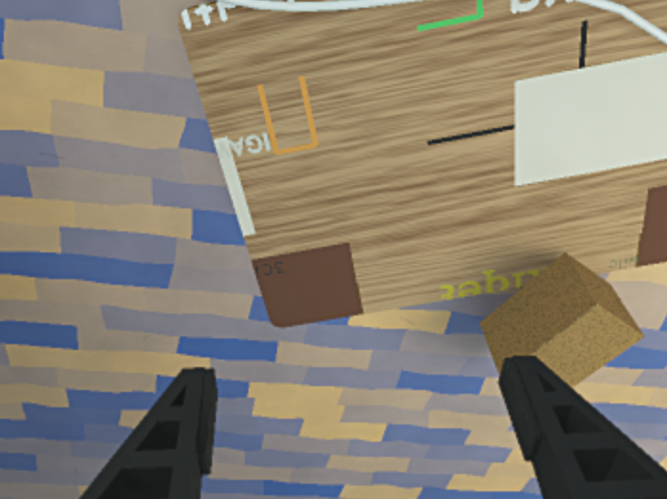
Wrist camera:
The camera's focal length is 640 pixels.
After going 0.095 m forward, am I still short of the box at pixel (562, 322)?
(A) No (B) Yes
B
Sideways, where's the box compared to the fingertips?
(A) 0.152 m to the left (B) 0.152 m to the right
B
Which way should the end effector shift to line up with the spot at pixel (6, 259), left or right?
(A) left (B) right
A
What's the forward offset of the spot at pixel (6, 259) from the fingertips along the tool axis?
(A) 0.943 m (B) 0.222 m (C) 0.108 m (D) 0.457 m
B
